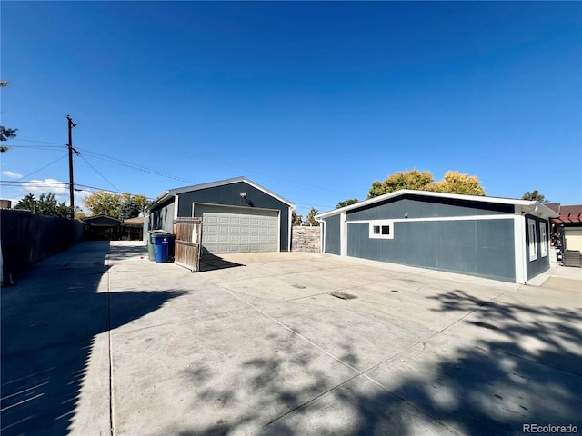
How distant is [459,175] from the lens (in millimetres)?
30875

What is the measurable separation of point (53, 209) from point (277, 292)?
24.8 metres

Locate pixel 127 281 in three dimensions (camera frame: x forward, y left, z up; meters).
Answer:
(6.39, 4.54, -1.76)

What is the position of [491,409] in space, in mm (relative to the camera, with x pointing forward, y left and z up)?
(1975, -1723, -1645)

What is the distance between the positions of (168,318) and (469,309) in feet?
18.8

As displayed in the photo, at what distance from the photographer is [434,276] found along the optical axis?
7.90 meters

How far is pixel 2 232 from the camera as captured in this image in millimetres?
6008

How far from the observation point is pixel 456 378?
2.39m

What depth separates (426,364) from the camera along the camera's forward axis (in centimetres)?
264

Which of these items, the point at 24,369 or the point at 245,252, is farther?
the point at 245,252

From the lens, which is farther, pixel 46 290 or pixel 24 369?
pixel 46 290

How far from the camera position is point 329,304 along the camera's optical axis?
469 centimetres

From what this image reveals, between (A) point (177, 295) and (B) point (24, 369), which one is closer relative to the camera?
(B) point (24, 369)

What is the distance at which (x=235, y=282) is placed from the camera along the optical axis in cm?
632

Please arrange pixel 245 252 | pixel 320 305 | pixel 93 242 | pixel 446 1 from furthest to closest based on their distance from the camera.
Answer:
pixel 93 242 → pixel 245 252 → pixel 446 1 → pixel 320 305

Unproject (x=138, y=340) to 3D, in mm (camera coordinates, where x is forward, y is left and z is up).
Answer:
(3102, 2056, -1651)

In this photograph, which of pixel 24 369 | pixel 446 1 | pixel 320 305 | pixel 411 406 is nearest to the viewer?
pixel 411 406

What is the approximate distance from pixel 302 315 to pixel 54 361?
3216mm

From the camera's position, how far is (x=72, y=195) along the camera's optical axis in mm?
18281

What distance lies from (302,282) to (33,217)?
10.2 m

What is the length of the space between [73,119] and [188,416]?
24.6 meters

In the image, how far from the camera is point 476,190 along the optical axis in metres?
29.8

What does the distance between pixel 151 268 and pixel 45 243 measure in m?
6.27
